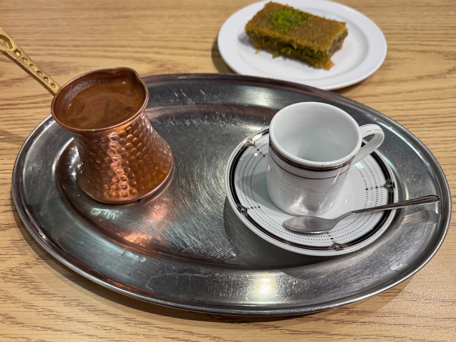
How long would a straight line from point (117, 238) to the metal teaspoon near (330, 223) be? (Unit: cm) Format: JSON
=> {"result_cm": 14.5}
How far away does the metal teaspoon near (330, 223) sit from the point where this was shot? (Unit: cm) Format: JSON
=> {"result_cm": 31.4}
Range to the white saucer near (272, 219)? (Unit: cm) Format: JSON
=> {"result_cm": 31.7}
